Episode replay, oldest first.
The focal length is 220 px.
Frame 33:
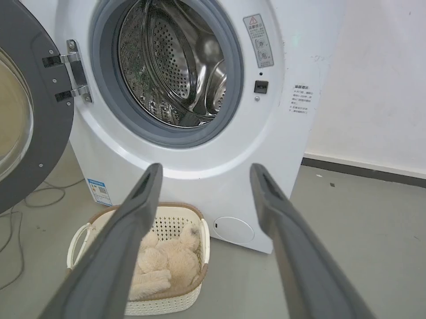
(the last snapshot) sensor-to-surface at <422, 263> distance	64.3 centimetres.
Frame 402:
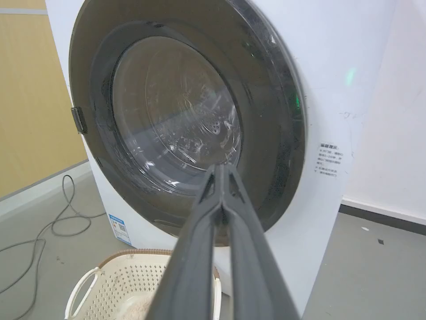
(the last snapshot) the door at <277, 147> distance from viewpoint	29.3 centimetres.
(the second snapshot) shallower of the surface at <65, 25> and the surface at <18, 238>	The surface at <65, 25>.
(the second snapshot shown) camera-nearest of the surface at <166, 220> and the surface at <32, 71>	The surface at <166, 220>.
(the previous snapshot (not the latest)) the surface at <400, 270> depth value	62.7 centimetres.
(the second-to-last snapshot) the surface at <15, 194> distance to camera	44.3 centimetres.
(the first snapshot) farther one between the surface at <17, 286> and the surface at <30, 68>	The surface at <17, 286>.
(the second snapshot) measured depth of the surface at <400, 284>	60.4 centimetres.
